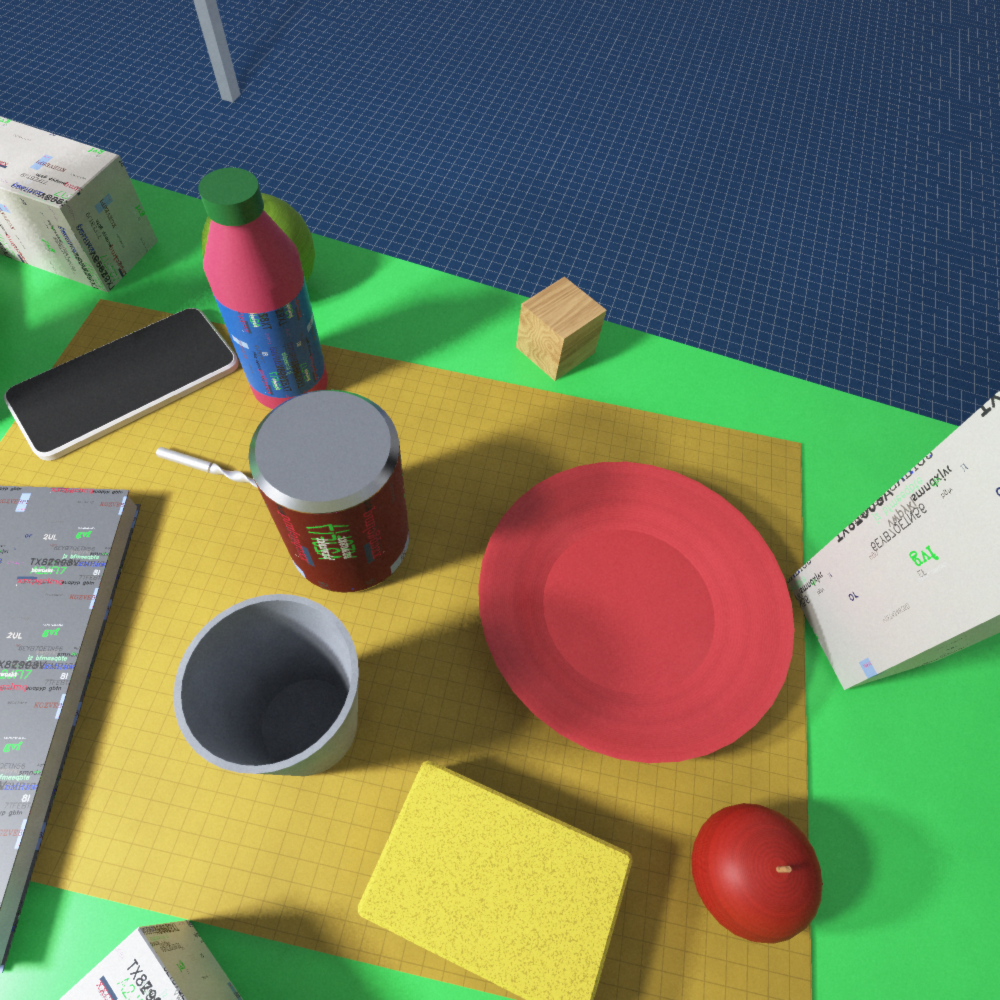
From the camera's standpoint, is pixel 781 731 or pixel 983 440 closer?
pixel 983 440

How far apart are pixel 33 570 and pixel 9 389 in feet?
0.497

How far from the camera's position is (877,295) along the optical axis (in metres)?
1.487

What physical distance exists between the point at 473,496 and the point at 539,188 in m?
1.350

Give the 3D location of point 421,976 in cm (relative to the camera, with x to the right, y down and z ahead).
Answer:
(-3.7, 22.7, 32.4)

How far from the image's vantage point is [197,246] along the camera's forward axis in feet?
1.821

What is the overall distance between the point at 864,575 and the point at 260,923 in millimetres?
356

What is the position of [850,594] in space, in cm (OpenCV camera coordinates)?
(19.7, 5.3, 38.2)

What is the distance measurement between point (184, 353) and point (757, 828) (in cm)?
46.4

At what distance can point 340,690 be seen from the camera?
1.251 feet

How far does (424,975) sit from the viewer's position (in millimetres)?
324

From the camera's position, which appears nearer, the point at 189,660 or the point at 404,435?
the point at 189,660

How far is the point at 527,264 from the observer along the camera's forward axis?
4.793 ft

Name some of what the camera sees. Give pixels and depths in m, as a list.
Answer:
- can [334, 487]: 0.326 m
- bottle [260, 290]: 0.384 m

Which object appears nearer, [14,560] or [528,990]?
[528,990]

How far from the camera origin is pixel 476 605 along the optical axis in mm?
417

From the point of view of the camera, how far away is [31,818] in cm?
33.4

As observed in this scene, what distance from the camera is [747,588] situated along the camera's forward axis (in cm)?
42.0
